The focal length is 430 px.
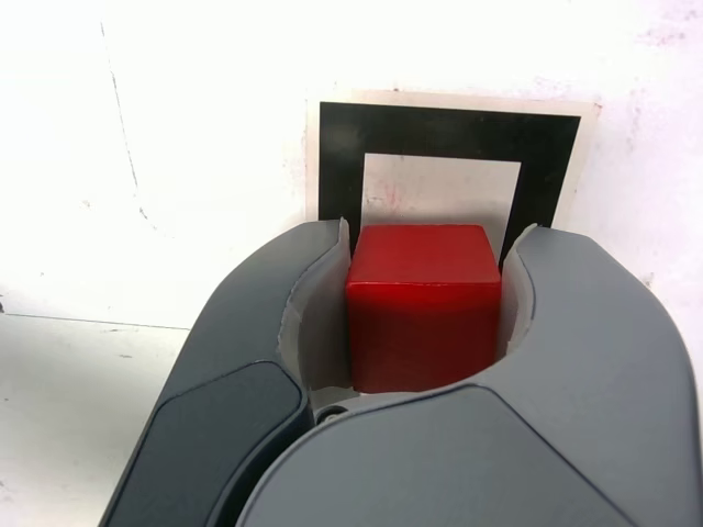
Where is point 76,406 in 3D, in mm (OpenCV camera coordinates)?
(-156, 82, 244)

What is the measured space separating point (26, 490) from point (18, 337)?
0.133 metres

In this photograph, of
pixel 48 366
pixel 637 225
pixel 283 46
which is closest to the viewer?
pixel 283 46

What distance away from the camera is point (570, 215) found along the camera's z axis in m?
0.176

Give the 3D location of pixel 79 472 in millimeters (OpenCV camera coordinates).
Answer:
(-172, 134, 272)

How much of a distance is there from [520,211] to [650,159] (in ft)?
0.167

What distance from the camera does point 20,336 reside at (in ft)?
0.732

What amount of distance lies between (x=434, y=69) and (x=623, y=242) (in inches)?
4.24

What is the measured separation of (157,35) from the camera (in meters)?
0.154

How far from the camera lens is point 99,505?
0.940 feet

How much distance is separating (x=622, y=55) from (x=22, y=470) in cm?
38.9

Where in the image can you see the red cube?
[424, 305]

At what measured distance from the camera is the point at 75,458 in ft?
0.872

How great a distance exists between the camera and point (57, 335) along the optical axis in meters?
0.221

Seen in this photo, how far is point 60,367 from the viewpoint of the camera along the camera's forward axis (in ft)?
0.759

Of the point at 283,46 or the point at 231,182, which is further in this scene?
the point at 231,182

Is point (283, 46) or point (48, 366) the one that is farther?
point (48, 366)

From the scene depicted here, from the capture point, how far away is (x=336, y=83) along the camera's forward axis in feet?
0.520
